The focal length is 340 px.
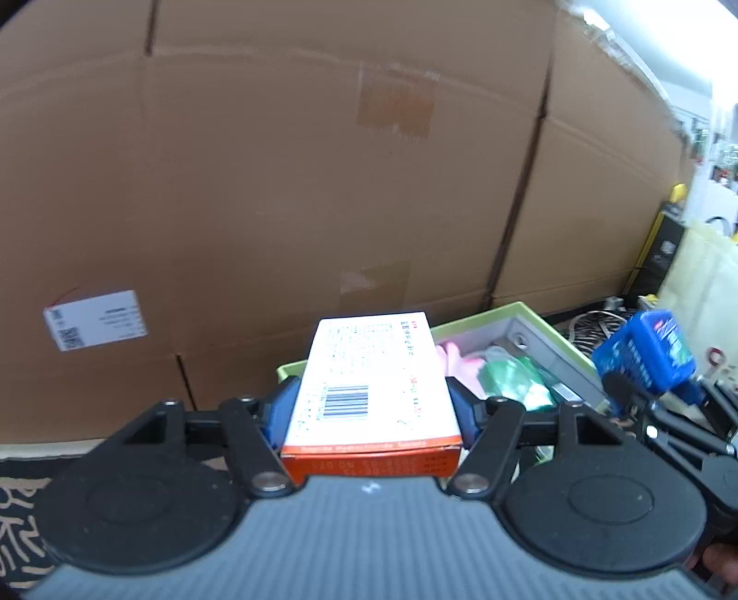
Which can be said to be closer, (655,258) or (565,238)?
(565,238)

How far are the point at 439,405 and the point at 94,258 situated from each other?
226 millimetres

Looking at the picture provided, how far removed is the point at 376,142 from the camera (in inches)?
9.08

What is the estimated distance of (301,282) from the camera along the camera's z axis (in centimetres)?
26.8

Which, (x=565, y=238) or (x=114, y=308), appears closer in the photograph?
(x=114, y=308)

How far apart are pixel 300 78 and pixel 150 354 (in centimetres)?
23.0

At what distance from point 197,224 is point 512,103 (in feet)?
0.94

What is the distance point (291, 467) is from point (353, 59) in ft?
0.76

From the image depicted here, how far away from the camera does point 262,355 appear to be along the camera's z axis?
28.7 centimetres

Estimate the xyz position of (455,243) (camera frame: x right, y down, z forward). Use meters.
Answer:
(0.083, -0.055, 0.327)

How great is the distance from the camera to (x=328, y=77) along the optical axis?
0.19 m

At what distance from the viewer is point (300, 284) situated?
0.27 meters

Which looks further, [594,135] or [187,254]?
[594,135]

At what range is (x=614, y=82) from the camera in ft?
0.99

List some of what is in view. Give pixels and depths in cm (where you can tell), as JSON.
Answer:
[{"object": "green bin", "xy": [561, 339]}, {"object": "patterned mat", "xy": [19, 508]}, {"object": "white label", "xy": [96, 320], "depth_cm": 19.4}]

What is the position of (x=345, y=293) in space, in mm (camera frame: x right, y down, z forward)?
(-21, -5, 296)

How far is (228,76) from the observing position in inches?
6.26

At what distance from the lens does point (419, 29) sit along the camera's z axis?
0.622ft
